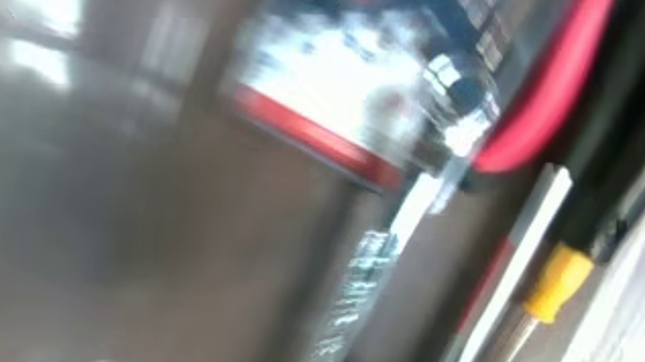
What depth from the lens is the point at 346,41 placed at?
0.681 ft

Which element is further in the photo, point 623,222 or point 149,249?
point 149,249

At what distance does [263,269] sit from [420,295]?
0.05 m

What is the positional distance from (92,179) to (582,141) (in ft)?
0.53

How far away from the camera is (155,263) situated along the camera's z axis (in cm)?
23.2

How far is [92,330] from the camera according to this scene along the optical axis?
0.768 feet

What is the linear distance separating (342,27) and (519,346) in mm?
119

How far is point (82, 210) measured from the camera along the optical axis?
23.4cm

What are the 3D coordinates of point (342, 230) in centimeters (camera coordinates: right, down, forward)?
(0.6, 1.7, 22.8)

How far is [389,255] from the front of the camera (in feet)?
0.74

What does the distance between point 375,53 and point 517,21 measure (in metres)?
0.04

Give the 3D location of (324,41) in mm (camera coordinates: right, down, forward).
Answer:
(0, -42, 208)

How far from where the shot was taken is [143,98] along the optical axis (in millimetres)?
232

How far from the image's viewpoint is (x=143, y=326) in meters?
0.23

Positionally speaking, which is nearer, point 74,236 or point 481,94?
point 481,94

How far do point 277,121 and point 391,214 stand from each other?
0.05 m

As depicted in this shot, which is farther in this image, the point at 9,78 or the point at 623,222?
the point at 9,78

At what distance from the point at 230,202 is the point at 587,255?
114mm

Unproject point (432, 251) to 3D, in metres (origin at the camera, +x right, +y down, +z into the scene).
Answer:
(0.036, 0.024, 0.226)

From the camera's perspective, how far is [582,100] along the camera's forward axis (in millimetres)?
206

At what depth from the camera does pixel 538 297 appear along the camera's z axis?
209mm
